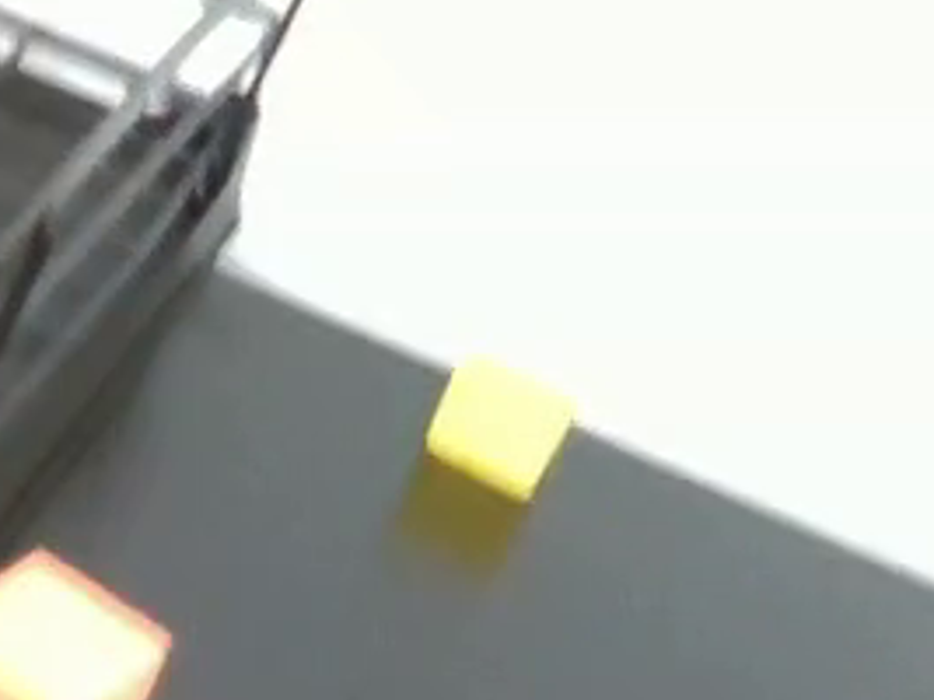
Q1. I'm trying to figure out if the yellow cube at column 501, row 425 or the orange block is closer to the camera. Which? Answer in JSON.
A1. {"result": "orange block"}

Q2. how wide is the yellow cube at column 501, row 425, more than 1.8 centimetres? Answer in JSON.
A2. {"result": true}

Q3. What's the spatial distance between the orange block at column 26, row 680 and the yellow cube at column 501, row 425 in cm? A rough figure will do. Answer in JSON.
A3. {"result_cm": 22}

